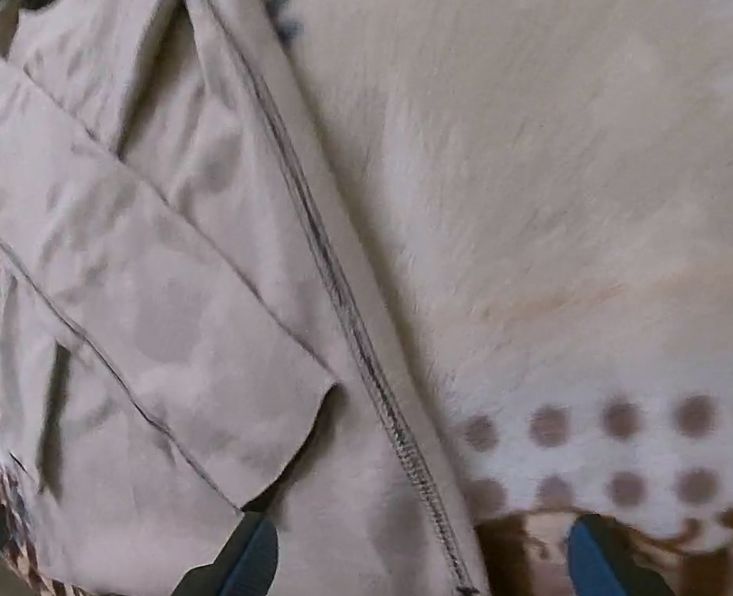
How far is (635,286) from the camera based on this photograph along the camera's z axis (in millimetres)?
108

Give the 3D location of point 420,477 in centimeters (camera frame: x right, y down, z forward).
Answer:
(1.5, 5.1, 13.2)

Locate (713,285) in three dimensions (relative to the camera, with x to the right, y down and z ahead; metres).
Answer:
(0.084, -0.007, 0.097)

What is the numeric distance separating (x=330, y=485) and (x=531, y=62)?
142mm

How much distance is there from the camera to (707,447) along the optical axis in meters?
0.097

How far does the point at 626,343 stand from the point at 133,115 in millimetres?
215

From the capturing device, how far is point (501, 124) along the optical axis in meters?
0.123

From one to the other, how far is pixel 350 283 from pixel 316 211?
0.024 m

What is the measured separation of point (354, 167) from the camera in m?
0.145

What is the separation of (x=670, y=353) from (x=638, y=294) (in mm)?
17

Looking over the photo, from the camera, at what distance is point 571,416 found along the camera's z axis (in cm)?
11.7

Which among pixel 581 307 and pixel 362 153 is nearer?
pixel 581 307

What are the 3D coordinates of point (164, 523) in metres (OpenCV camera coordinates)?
(-0.095, 0.097, 0.190)

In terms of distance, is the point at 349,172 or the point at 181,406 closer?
the point at 349,172

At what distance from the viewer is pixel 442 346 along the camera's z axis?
0.441 feet

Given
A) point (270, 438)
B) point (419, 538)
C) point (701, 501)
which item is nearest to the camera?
point (701, 501)

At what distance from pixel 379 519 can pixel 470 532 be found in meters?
0.029

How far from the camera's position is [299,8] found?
5.98 inches

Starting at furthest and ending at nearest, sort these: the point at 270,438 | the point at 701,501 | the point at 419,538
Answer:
the point at 270,438 → the point at 419,538 → the point at 701,501

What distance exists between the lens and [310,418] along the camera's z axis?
0.490ft

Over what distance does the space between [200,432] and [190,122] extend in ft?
0.394

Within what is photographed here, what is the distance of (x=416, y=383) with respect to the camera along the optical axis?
0.454 feet

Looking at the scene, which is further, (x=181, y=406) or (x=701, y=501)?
(x=181, y=406)
